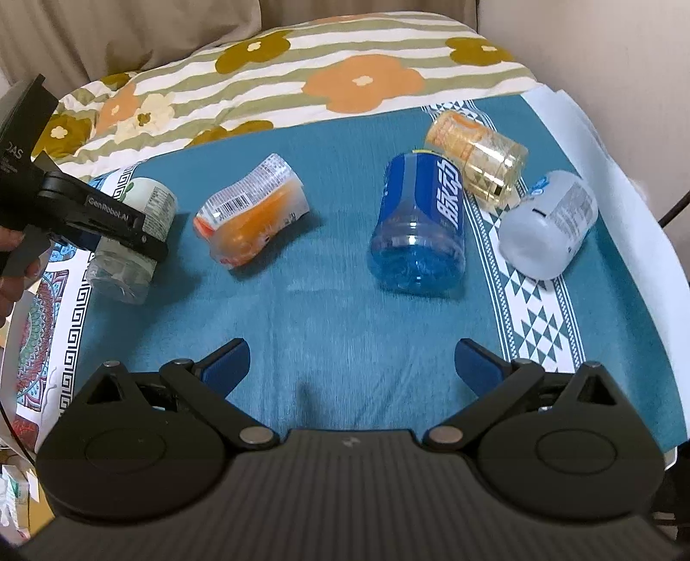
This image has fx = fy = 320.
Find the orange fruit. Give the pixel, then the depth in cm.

not visible

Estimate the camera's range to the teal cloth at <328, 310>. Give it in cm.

23.8

